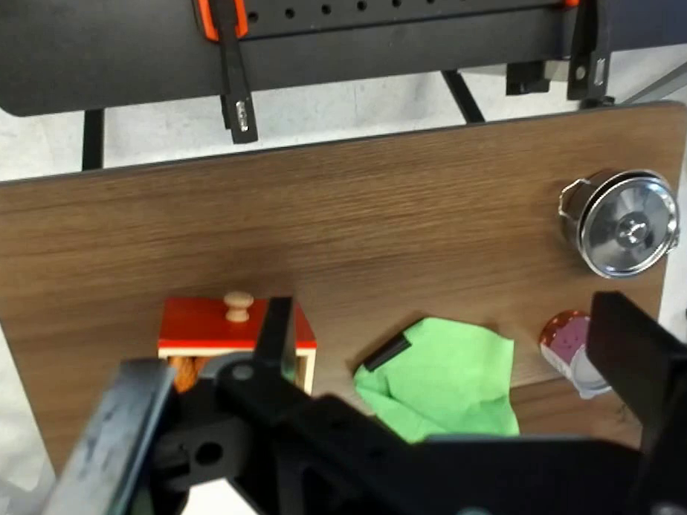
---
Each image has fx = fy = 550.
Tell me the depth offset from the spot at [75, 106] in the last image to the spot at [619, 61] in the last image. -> 76.8 centimeters.
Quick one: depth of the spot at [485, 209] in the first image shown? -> 49.3 centimeters.
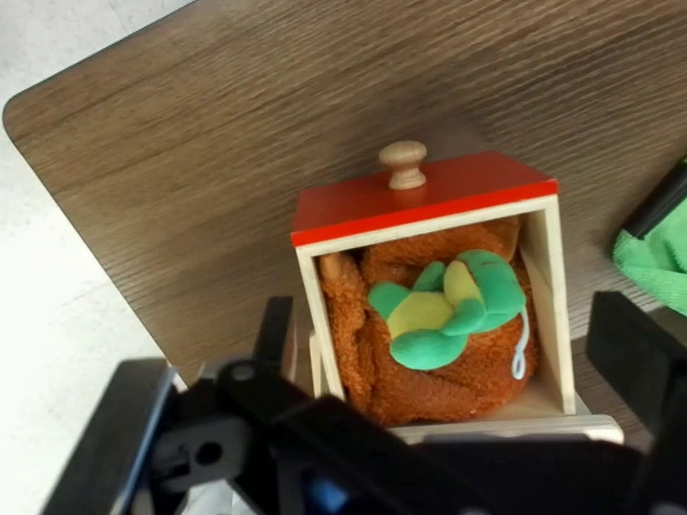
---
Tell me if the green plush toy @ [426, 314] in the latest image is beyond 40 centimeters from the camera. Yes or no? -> No.
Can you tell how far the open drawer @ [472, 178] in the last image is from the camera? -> 25.8 centimeters.
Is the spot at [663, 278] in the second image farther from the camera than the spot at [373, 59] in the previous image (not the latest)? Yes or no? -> No.
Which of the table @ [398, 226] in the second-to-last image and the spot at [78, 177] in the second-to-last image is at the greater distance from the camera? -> The table @ [398, 226] in the second-to-last image.
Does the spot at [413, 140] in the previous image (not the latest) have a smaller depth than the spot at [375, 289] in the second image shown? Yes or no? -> No.
